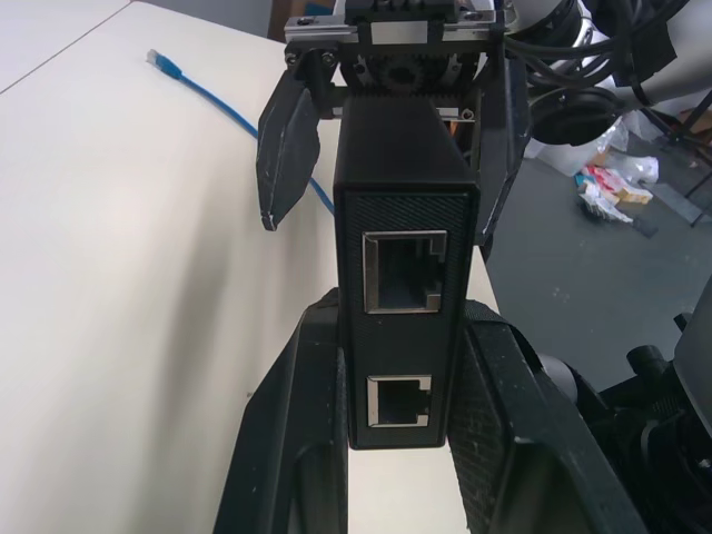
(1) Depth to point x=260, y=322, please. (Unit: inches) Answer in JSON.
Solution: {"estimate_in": 9.7}
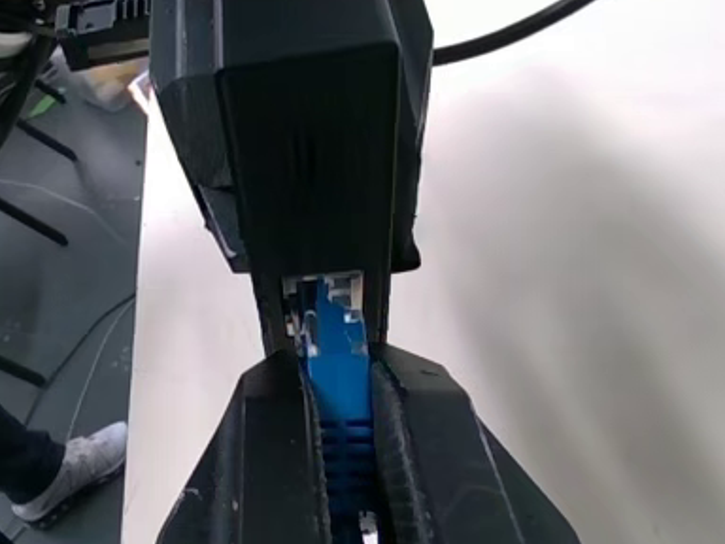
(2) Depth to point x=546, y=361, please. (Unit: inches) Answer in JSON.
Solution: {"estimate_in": 8.8}
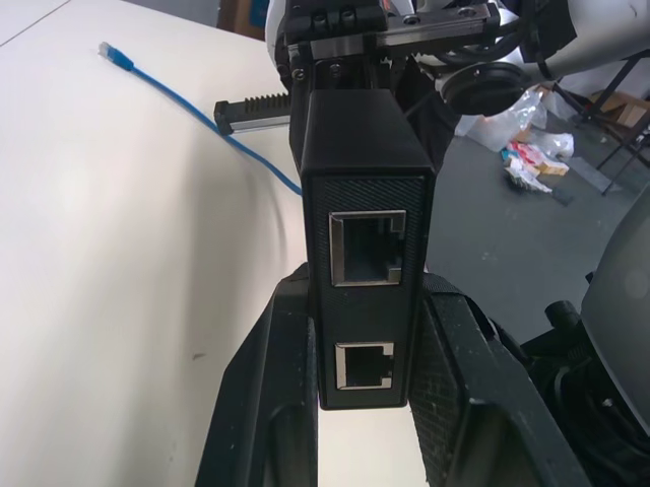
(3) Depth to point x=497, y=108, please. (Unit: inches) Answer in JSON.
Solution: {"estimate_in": 8.5}
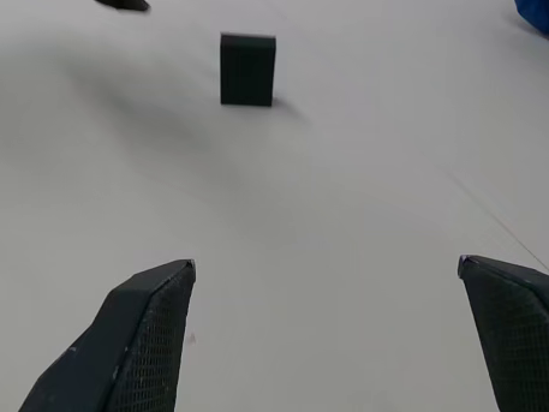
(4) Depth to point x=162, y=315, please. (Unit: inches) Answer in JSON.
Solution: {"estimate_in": 3.1}
